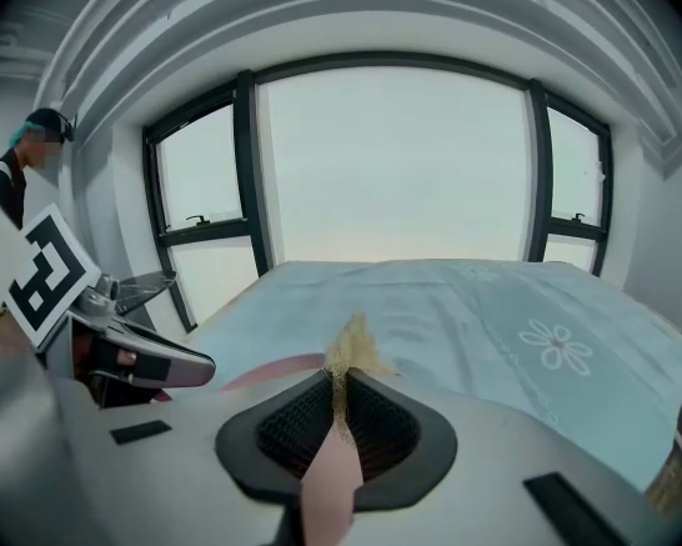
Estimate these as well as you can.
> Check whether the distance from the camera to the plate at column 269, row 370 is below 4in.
No.
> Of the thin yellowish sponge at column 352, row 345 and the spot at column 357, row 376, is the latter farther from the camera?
No.
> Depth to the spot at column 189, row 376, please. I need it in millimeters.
About 120mm.
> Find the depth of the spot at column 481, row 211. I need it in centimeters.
About 86.6cm.
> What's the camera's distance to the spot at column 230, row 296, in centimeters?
About 122.3cm.
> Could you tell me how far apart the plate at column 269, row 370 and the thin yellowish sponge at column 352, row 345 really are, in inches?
About 6.0in.
